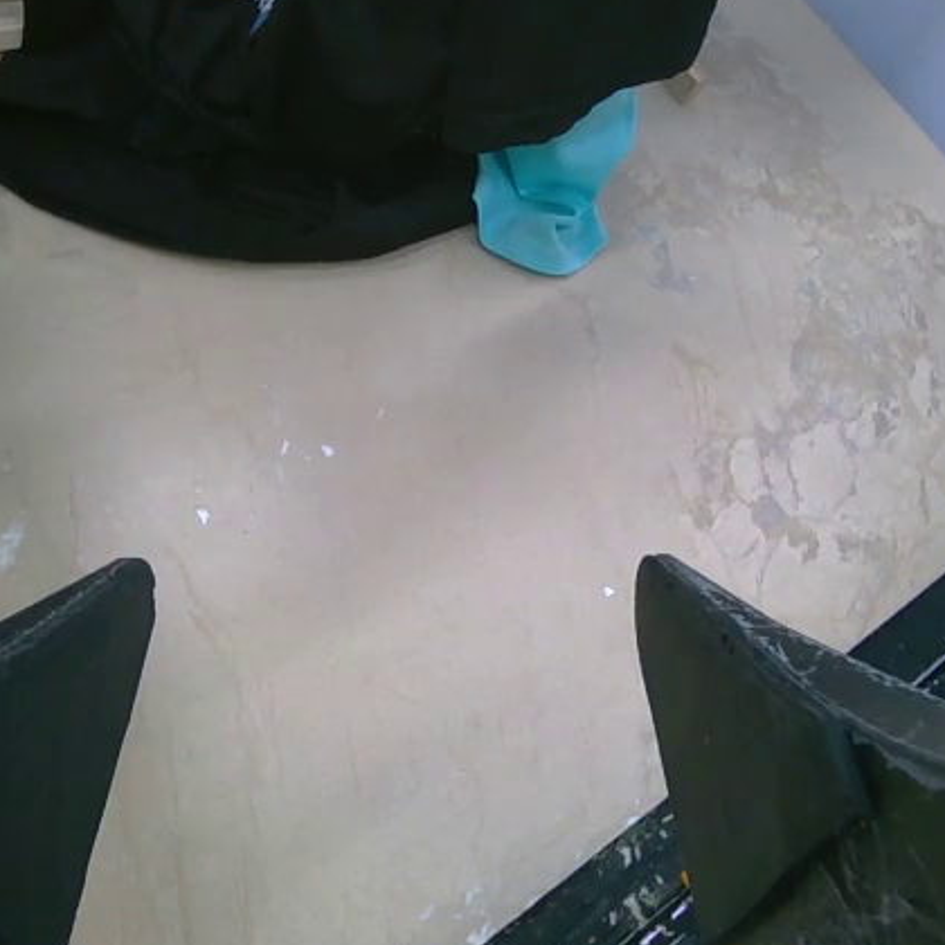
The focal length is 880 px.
Operator: Should the end effector go left or right so it's aligned with the teal hem located at (554, 196)?
Robot: right
Operator: If the end effector travels 54 cm straight along where it's pointed, does it stop short of the black t-shirt located at (320, 64)? Answer yes or no.
Robot: No
Operator: How far forward must the end effector still travel before its fingertips draw even with the teal hem located at (554, 196)? Give it in cm. Number only.
Robot: 40
